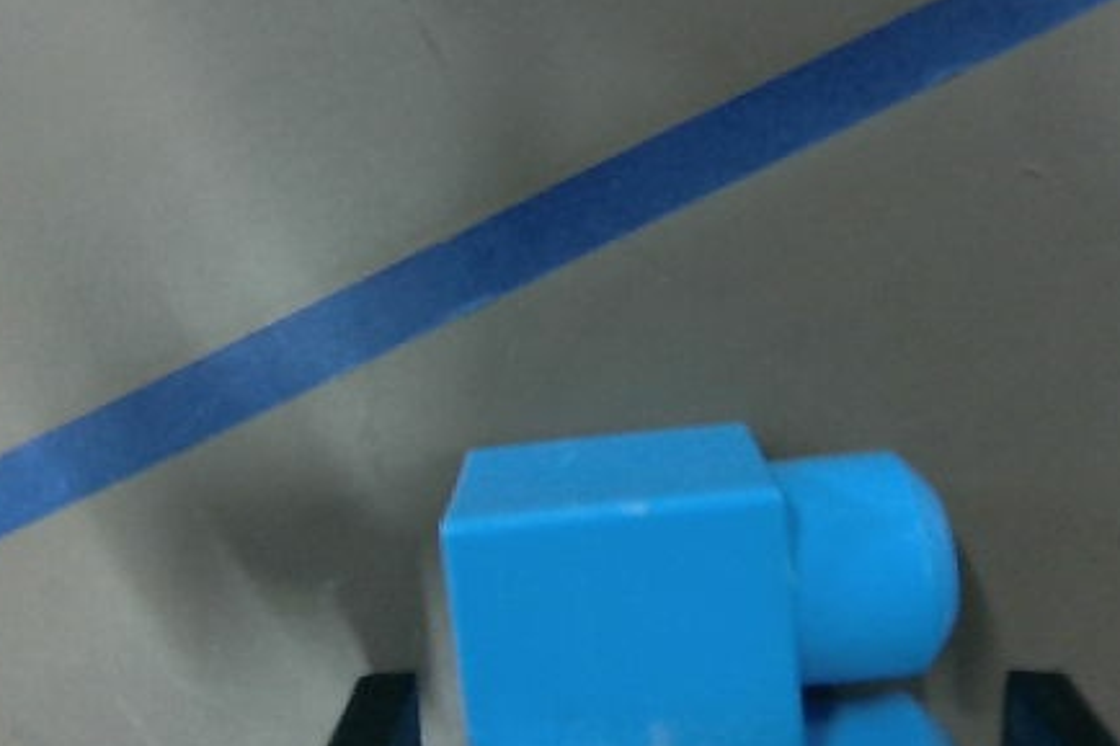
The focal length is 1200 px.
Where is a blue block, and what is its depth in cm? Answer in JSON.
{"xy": [654, 589], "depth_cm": 12.7}
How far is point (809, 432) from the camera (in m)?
0.159
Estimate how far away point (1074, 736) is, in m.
0.130
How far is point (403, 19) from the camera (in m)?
0.151
